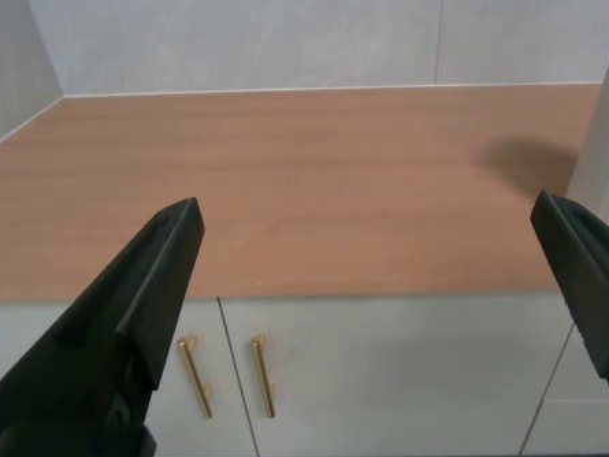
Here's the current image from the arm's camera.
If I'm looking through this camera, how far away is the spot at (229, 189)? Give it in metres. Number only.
0.608
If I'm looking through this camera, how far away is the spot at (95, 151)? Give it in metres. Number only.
0.742
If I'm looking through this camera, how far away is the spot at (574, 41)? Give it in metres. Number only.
0.858
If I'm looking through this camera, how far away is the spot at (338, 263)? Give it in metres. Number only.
0.468
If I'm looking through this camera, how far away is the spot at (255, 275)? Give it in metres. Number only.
0.461
